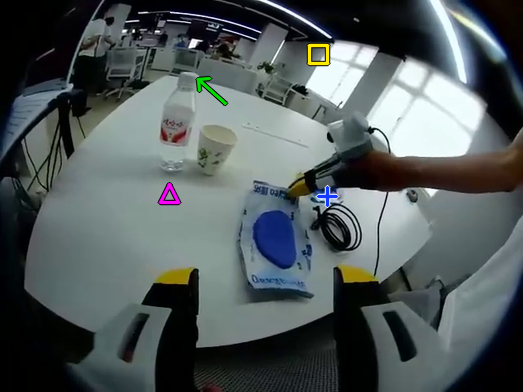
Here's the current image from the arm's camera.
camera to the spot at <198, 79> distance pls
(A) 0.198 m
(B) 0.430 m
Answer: (A)
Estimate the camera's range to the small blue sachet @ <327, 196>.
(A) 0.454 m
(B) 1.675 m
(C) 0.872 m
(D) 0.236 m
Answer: (A)
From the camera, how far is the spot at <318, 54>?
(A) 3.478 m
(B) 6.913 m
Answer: (A)
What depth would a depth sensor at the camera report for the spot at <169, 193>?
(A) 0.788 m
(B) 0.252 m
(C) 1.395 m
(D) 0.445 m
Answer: (B)
